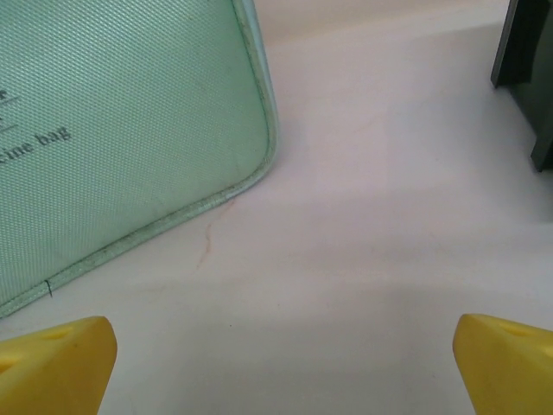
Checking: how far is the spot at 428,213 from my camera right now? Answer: The depth is 19.0 cm.
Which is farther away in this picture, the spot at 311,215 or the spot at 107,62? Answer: Looks like the spot at 311,215.
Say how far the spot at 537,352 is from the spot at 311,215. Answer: About 14.7 cm.
